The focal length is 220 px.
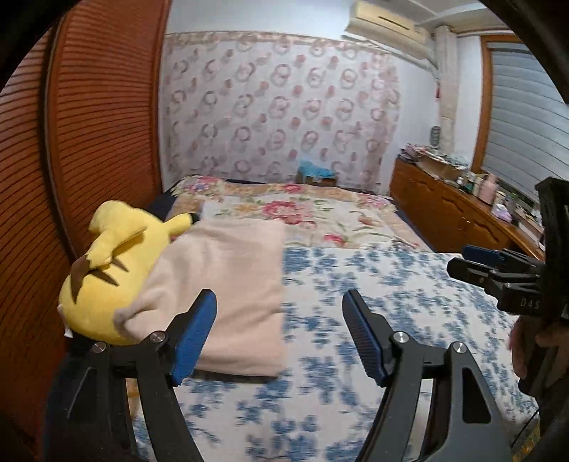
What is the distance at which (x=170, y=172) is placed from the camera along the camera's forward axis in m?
1.866

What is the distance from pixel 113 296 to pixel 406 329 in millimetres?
485

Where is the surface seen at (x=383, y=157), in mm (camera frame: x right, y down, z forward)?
(1031, -810, 1888)

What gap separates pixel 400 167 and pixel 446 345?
6.829ft

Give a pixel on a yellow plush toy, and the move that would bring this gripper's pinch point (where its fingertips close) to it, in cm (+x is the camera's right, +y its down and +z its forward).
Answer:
[114, 262], offset (-35.2, 1.4, 24.2)

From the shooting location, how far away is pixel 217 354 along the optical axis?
17.0cm

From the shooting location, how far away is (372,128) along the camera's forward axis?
1715 millimetres

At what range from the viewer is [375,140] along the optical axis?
177.8 centimetres

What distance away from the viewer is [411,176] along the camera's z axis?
1691 millimetres

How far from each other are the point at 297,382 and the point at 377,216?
1.155 m

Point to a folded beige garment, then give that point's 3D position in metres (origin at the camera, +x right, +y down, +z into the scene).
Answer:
[228,291], at (-0.054, 0.055, 0.227)

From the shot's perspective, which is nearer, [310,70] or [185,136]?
[310,70]

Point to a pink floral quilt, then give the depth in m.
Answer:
(306,213), 1.086 m

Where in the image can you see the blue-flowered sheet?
[372,301]

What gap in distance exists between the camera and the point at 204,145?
176.7cm

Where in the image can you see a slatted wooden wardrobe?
(89, 124)

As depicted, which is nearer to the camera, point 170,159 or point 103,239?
point 103,239

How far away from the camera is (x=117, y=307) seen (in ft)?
1.032

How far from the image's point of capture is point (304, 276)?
12.18 inches

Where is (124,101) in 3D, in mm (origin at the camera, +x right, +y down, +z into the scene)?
(-613, -550, 575)

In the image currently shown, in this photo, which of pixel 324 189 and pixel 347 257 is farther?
pixel 324 189

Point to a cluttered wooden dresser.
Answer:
(455, 206)

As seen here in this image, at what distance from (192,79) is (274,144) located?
97.5 centimetres
